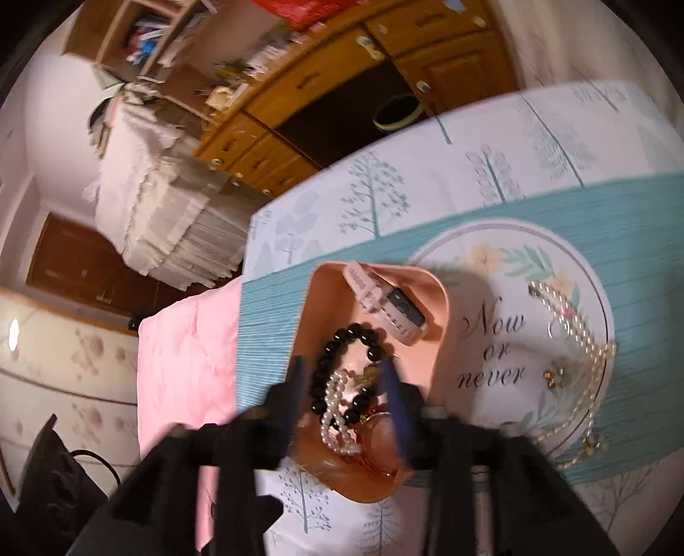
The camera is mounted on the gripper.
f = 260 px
I'm trying to tell which is farther from the camera, point (462, 290) or point (399, 317). Tell me briefly.

From the camera's viewpoint, the farther of point (462, 290) and point (399, 317) is point (462, 290).

From this vantage point, how far off is point (190, 166)? Tell me briefly.

The camera sees point (190, 166) at a depth of 94.1 centimeters.

Quick one: point (257, 251) nearer the lens than point (414, 155)? Yes or no?

no

Which is nearer in depth, point (187, 199) or point (419, 249)? Tell me briefly.

Measured from the camera, the closer of point (187, 199) and point (419, 249) is point (419, 249).

How far is point (257, 251) to point (419, 249)? Tell me briefly.

As the crow flies, point (257, 251) to point (419, 249) is 26.1 centimeters.

